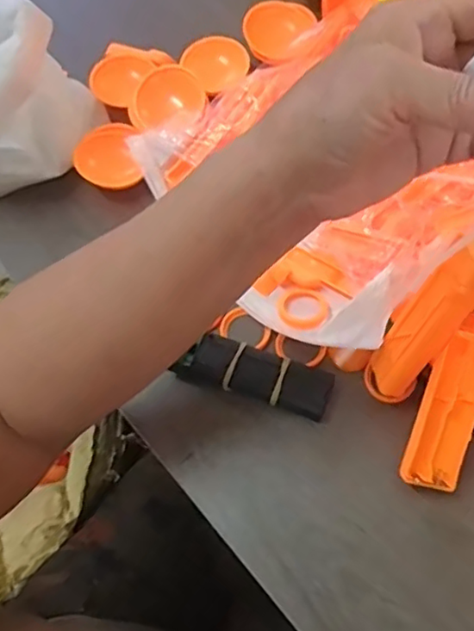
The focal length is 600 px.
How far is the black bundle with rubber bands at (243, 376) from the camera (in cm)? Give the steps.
Edges: (182, 356), (330, 401)
Actual size ≈ 10.3 cm
Size in the image = √((330 − 182)² + (401 − 356)²) = 155 px
Distance from the camera = focal length × actual size ÷ size in the image = 600 × 10.3 ÷ 155 = 39.9 cm
